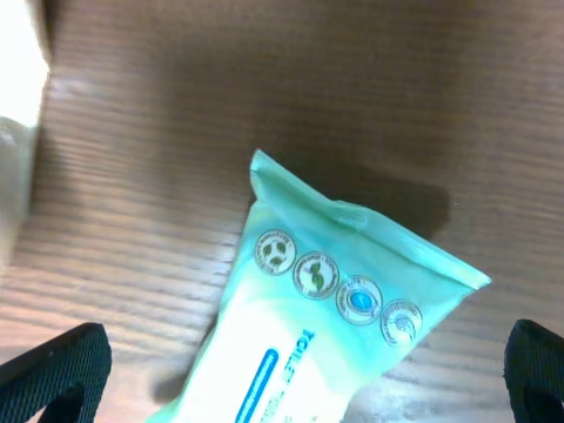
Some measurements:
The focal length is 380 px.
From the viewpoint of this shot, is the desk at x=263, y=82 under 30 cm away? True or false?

true

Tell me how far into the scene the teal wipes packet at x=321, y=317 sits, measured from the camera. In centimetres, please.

11.9 cm

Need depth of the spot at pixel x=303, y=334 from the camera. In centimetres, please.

11.9 cm

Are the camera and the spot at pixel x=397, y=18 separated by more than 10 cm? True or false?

true

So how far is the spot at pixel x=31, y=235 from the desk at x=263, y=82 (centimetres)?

11.9 cm

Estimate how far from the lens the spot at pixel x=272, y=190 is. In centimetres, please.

13.1 cm

